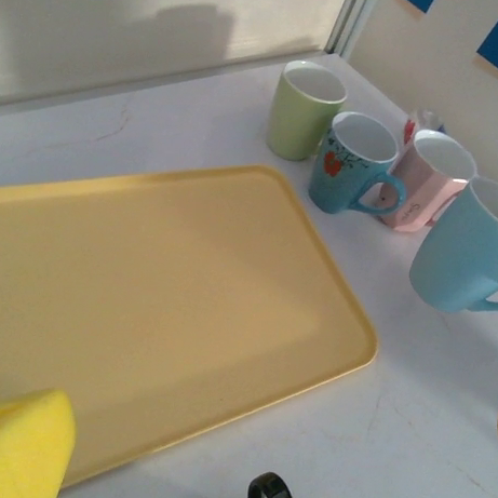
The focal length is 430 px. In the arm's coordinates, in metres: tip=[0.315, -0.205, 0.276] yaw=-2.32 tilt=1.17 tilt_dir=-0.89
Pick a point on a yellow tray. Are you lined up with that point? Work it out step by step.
Yellow tray: pixel (184, 300)
Where the gripper would land if it went straight down: below the image
Error right in the image ≈ -0.015 m
Error up in the image ≈ 0.184 m
Image right, in the arm's axes = (cos(yaw), sin(yaw)) = (cos(-2.32), sin(-2.32)) = (-0.681, -0.732)
Image up, in the arm's axes = (-sin(yaw), cos(yaw)) = (0.732, -0.681)
Move = error right * image right + error up * image up = -0.015 * (-0.681, -0.732) + 0.184 * (0.732, -0.681) = (0.145, -0.114) m
Goal = tip + move = (0.315, -0.205) + (0.145, -0.114) = (0.460, -0.319) m
Length of the move = sqrt(0.145^2 + (-0.114)^2) = 0.184 m
Lined up (within 0.02 m)? 0.184 >= 0.02, so no
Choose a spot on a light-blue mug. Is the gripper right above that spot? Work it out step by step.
Light-blue mug: pixel (490, 236)
Where the gripper would land if it went straight down: below the image
Error right in the image ≈ 0.195 m
Error up in the image ≈ 0.181 m
Image right, in the arm's axes = (cos(yaw), sin(yaw)) = (cos(-2.32), sin(-2.32)) = (-0.681, -0.732)
Image up, in the arm's axes = (-sin(yaw), cos(yaw)) = (0.732, -0.681)
Move = error right * image right + error up * image up = 0.195 * (-0.681, -0.732) + 0.181 * (0.732, -0.681) = (0.000, -0.266) m
Goal = tip + move = (0.315, -0.205) + (0.000, -0.266) = (0.315, -0.471) m
Length of the move = sqrt(0.000^2 + (-0.266)^2) = 0.266 m
Lined up (within 0.02 m)? 0.266 >= 0.02, so no
